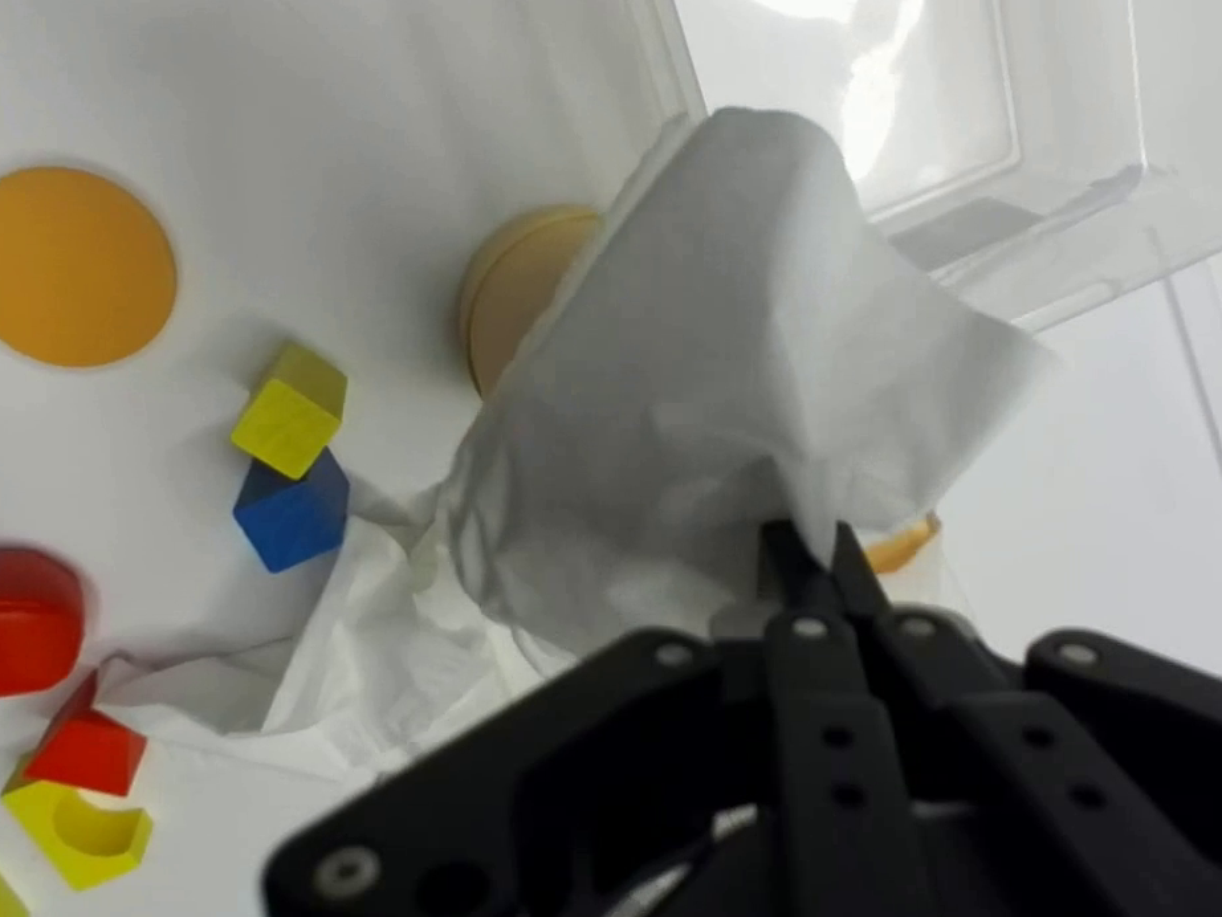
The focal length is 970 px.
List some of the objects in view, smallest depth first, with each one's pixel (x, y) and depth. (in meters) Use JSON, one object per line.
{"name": "round wooden object", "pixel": [517, 272], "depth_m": 0.339}
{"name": "yellow block", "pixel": [296, 410], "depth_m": 0.347}
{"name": "blue block", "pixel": [288, 522], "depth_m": 0.358}
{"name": "red block", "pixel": [84, 748], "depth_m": 0.396}
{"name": "yellow block", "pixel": [90, 846], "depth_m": 0.429}

